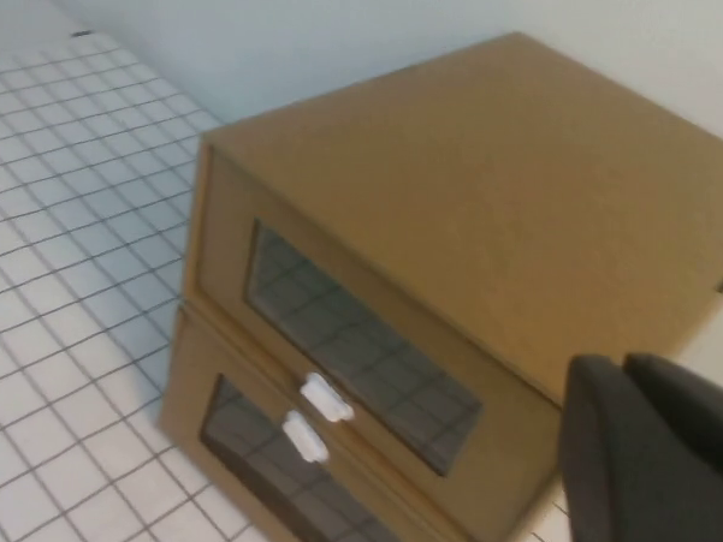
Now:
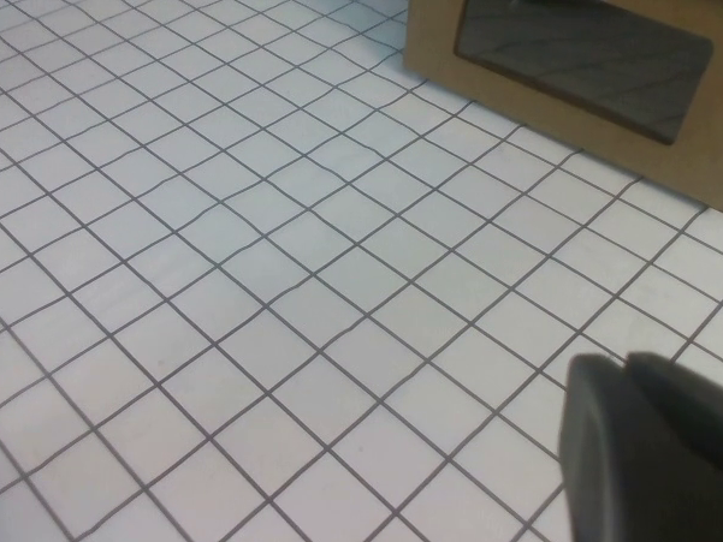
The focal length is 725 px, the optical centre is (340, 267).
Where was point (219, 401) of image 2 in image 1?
out of view
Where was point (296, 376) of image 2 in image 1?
out of view
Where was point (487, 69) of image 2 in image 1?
[225, 466]
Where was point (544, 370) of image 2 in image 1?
out of view
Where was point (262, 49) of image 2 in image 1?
[21, 374]
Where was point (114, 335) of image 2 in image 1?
out of view
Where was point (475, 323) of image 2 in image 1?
out of view
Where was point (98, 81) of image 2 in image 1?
out of view
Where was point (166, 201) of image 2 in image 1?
out of view
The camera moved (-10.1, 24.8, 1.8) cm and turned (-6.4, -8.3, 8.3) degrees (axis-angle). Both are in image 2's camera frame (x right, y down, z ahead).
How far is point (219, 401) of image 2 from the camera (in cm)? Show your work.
In image 1: out of view, so can't triangulate
Depth by eye ≈ 39.8 cm
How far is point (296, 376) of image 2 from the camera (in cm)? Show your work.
In image 1: out of view, so can't triangulate
Depth by eye ≈ 40.8 cm
